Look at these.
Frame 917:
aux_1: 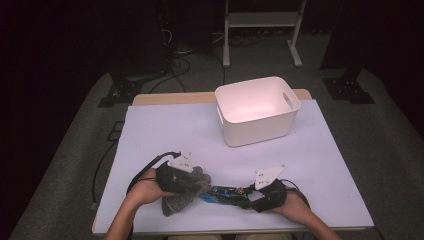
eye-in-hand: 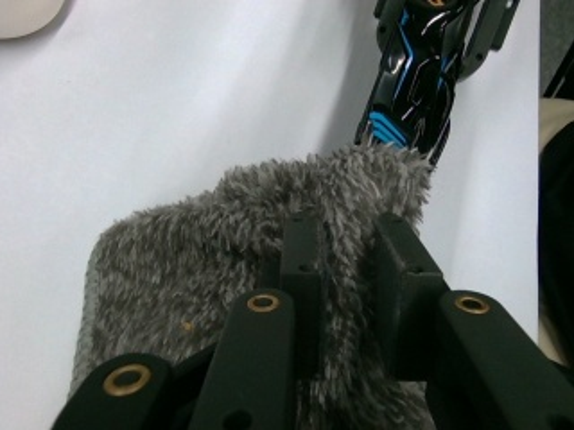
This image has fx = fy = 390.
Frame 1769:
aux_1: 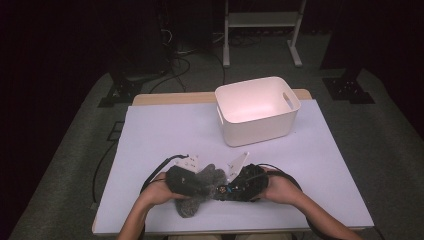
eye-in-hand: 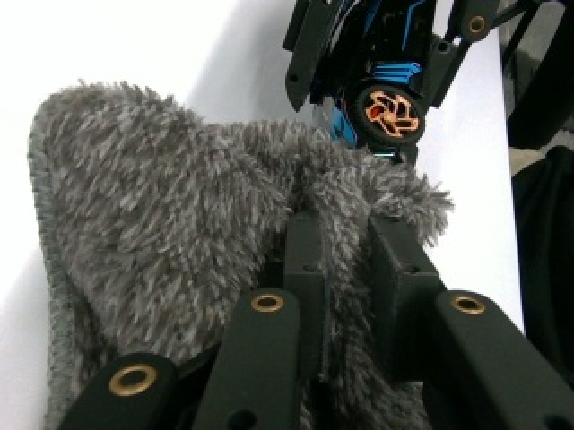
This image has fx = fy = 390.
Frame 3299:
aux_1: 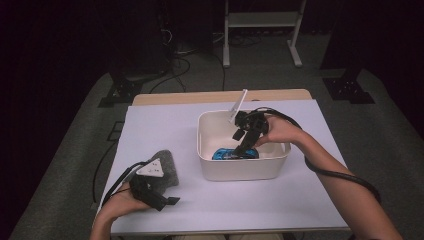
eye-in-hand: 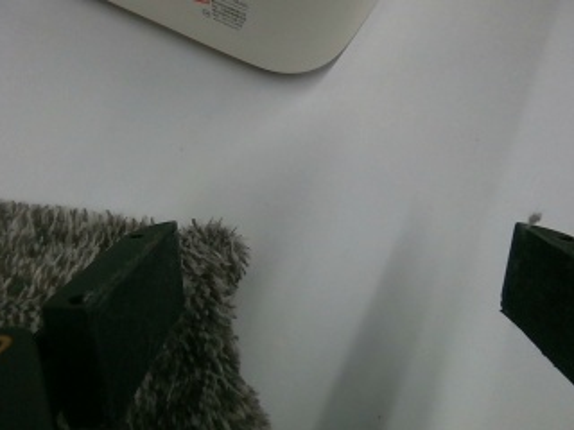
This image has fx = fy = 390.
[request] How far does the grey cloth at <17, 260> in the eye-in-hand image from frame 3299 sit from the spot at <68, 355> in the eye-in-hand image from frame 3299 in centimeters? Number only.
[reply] 7.9
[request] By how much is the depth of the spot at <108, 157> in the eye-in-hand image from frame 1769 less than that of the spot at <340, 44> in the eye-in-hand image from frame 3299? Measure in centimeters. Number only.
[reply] 9.8
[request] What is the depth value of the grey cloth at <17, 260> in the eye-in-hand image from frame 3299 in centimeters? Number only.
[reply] 12.5
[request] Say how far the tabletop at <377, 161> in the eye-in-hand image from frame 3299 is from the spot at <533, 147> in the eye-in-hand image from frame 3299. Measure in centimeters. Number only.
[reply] 8.1
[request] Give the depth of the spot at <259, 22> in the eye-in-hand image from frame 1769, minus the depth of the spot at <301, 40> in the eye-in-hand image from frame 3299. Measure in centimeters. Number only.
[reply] 4.0
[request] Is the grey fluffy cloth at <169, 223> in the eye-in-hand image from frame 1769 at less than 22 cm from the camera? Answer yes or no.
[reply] Yes.
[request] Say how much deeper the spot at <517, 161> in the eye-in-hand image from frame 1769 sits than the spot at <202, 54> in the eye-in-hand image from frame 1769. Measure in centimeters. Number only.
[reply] 14.4
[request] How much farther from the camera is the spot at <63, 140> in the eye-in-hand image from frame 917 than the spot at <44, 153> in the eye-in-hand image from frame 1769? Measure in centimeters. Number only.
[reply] 10.3
